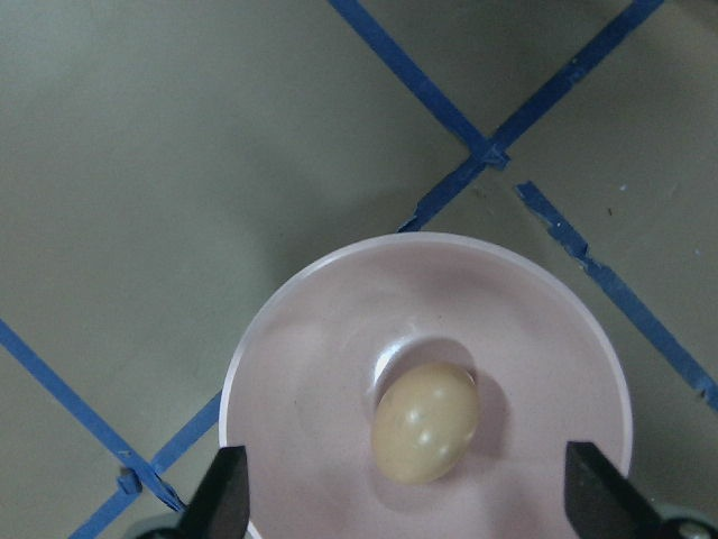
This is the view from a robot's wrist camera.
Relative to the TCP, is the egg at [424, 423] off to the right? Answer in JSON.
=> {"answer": true}
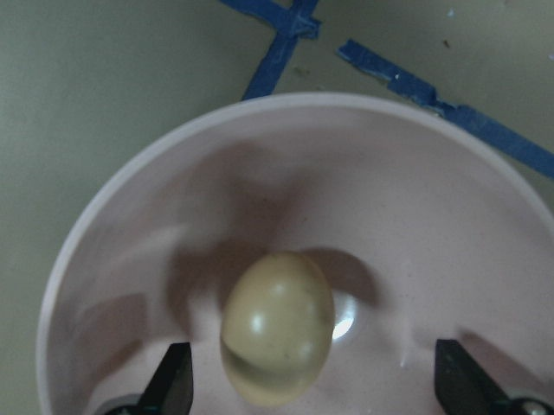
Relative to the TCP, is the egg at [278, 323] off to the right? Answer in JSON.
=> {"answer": false}
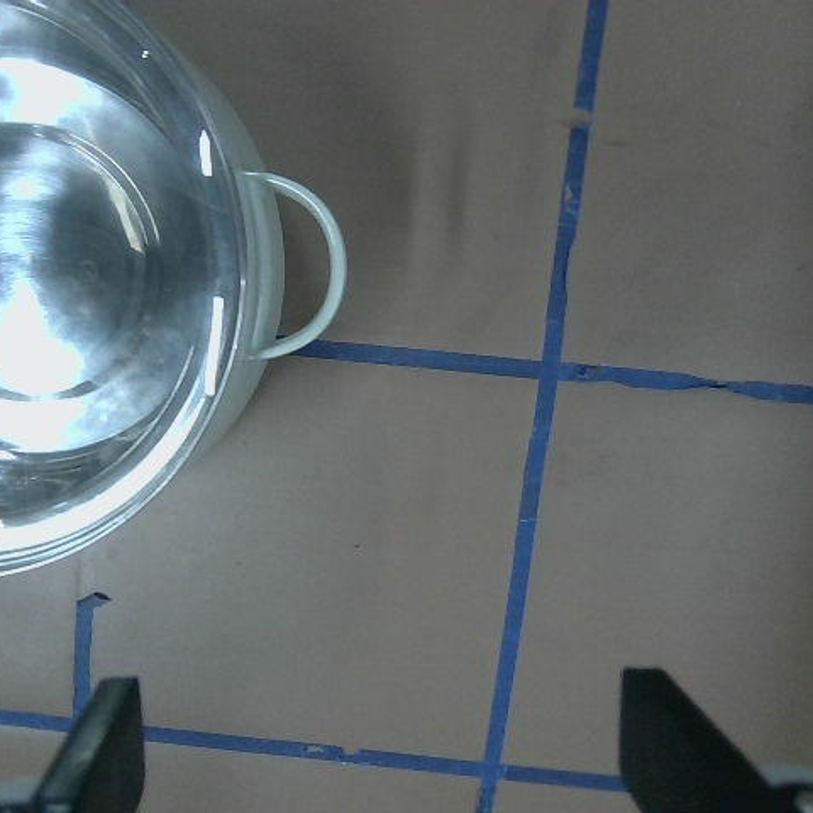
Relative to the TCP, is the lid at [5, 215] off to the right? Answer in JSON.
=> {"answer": false}
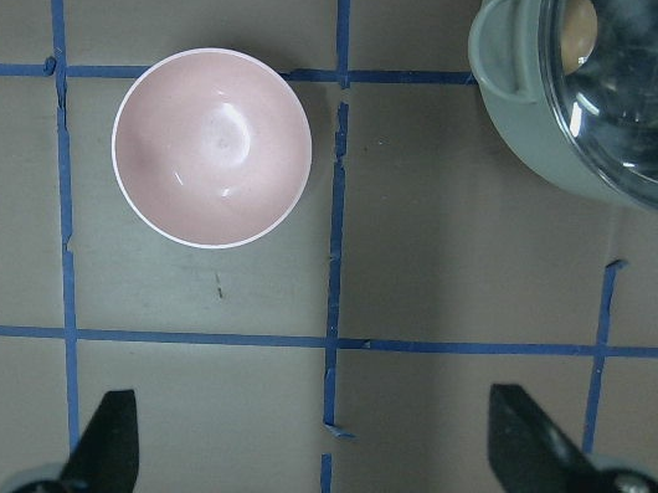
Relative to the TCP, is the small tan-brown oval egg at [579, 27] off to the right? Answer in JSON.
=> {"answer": true}
